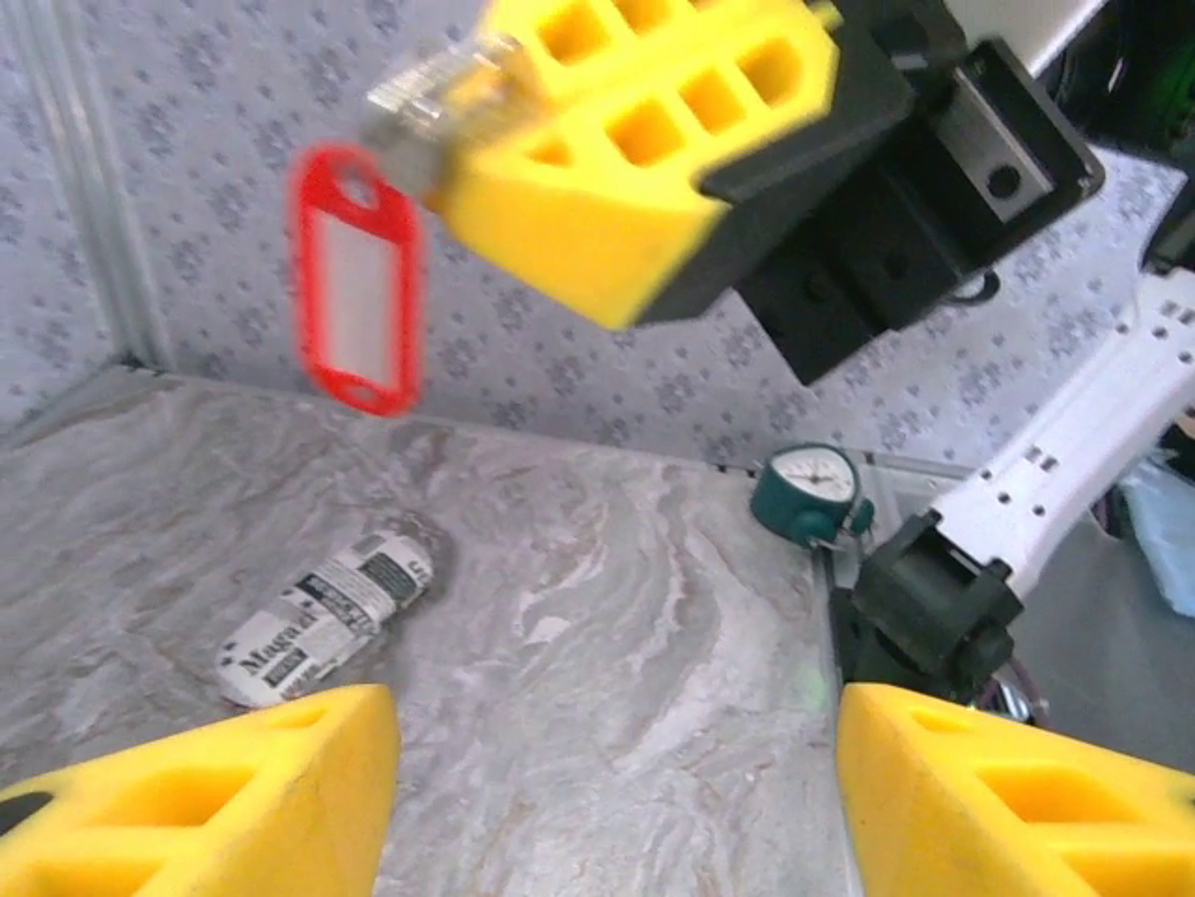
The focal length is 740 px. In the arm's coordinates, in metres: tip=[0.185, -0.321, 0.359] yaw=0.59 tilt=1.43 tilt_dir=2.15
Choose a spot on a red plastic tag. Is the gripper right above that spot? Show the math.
Red plastic tag: pixel (359, 238)
Spot straight below the gripper: below the image
Error right in the image ~ -0.042 m
Error up in the image ~ 0.054 m
Image right, in the arm's axes = (cos(yaw), sin(yaw)) = (cos(0.59), sin(0.59)) = (0.831, 0.556)
Image up, in the arm's axes = (-sin(yaw), cos(yaw)) = (-0.556, 0.831)
Move = error right * image right + error up * image up = -0.042 * (0.831, 0.556) + 0.054 * (-0.556, 0.831) = (-0.065, 0.022) m
New position = tip + move = (0.185, -0.321) + (-0.065, 0.022) = (0.120, -0.299) m
Distance to move = sqrt((-0.065)**2 + 0.022**2) = 0.069 m
Lined up (within 0.02 m)? 0.069 >= 0.02, so no
